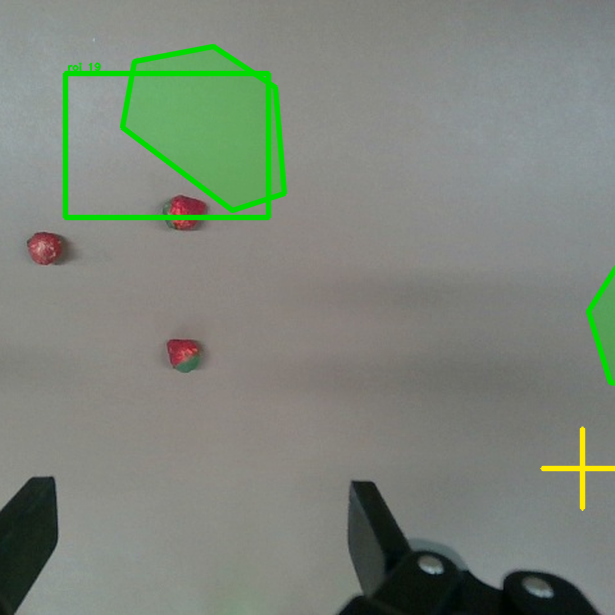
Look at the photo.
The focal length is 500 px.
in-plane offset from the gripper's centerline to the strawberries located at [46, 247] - Left: 17.3 cm and up: 8.2 cm
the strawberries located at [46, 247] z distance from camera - 47.7 cm
